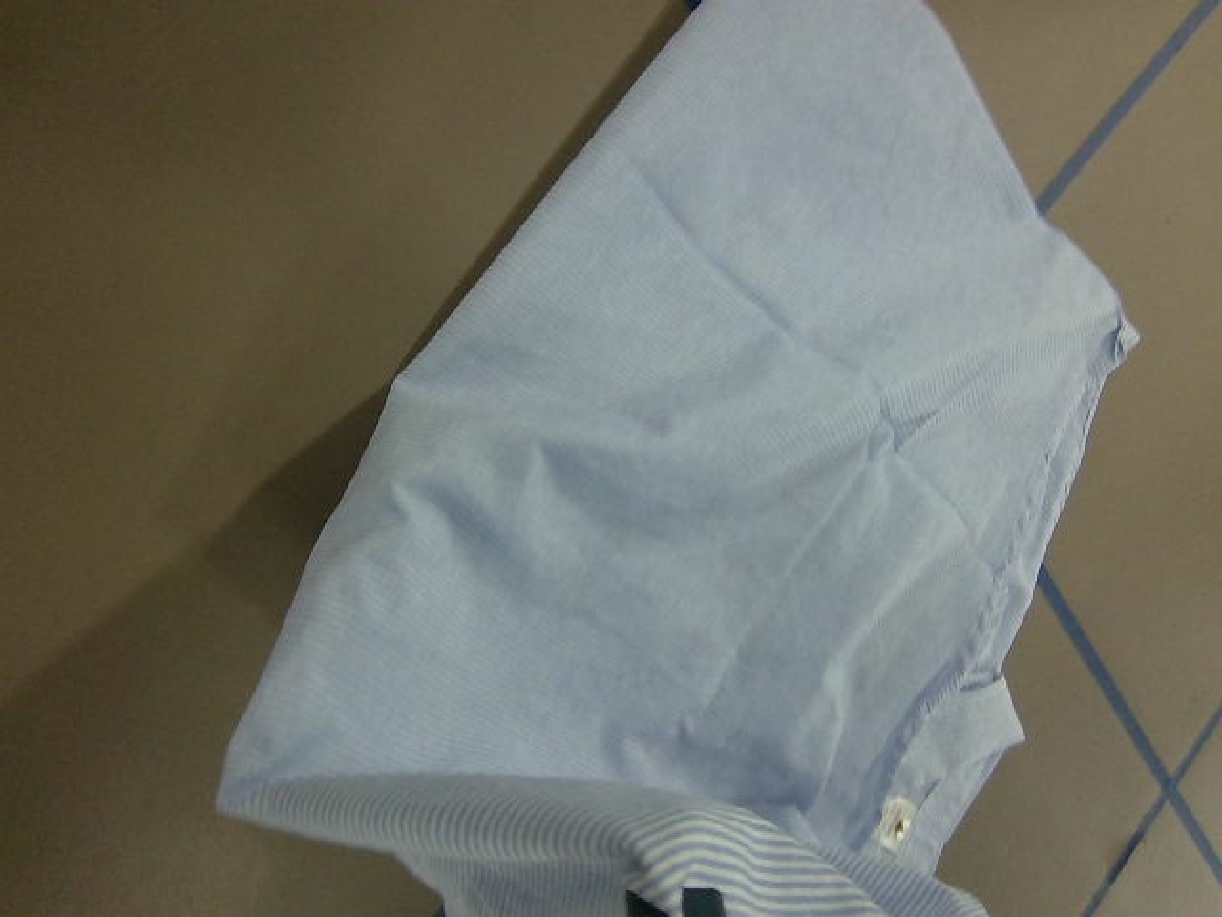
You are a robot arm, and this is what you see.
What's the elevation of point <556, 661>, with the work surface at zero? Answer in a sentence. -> Its height is 33 mm.
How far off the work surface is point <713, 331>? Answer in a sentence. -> It's 27 mm up.
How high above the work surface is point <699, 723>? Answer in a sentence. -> Its height is 31 mm.
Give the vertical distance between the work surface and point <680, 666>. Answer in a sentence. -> It's 32 mm up.
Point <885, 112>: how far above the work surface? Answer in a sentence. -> It's 15 mm up.
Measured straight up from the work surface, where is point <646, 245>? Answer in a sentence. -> It's 19 mm up.
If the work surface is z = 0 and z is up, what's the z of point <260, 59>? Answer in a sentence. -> It's 0 mm up.
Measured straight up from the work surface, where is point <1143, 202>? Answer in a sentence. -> It's 0 mm up.
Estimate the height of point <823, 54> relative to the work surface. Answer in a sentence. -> Its height is 15 mm.
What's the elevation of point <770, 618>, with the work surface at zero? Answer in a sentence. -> Its height is 31 mm.
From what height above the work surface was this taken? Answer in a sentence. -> It's 301 mm up.
